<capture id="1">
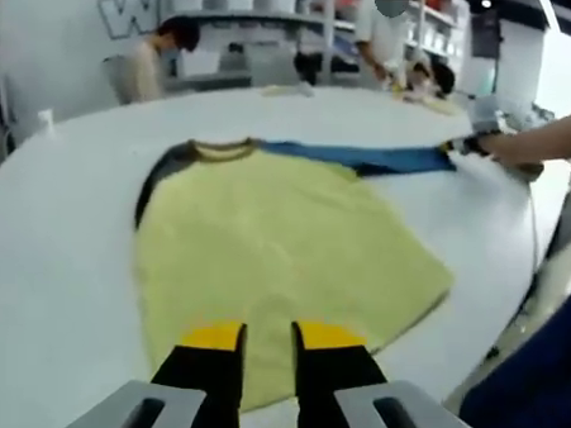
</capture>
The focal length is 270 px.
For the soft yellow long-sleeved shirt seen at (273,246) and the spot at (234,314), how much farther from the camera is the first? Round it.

Approximately 8 cm

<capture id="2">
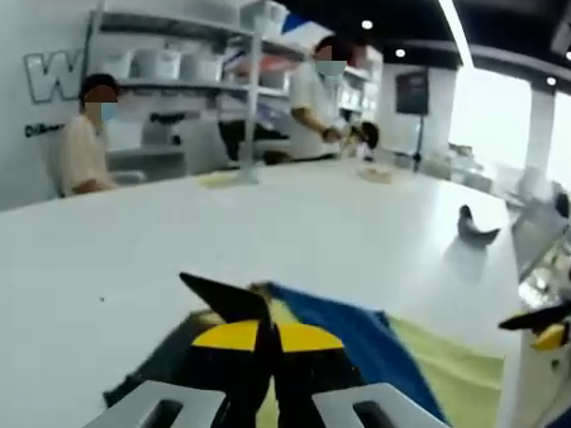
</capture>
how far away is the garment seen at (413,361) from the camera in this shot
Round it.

Approximately 31 cm

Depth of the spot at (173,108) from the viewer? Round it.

Approximately 251 cm

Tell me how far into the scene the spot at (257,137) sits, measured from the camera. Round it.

Approximately 288 cm

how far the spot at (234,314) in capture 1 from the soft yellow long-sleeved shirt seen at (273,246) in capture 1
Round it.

Approximately 10 cm

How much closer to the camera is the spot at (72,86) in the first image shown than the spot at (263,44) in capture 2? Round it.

73 cm

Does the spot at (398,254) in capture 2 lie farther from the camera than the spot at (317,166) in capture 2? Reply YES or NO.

NO

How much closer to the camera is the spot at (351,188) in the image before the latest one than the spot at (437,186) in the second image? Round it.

103 cm

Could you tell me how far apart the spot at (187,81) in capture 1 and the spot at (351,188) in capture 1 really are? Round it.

Approximately 212 cm

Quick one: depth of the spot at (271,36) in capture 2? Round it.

Approximately 238 cm

